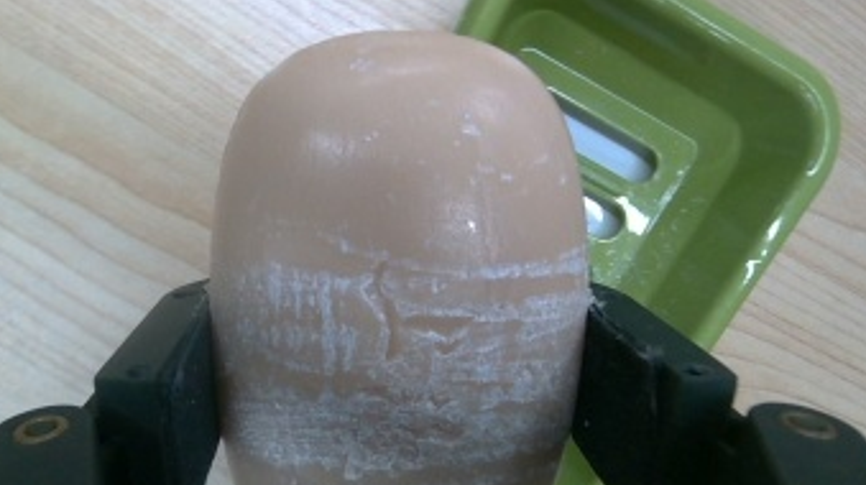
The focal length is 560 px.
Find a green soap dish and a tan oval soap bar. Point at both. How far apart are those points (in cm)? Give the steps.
Green soap dish: at (701, 111), depth ≈ 14.8 cm
Tan oval soap bar: at (399, 292), depth ≈ 6.9 cm
Difference in the image plane ≈ 10.0 cm
Depth difference = 14.8 - 6.9 = 7.9 cm
Distance = √(difference in the image plane² + depth difference²) = √(10.0² + 7.9²) = 12.7 cm
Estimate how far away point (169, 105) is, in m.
0.157
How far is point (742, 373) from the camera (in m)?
0.180
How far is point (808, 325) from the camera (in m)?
0.177
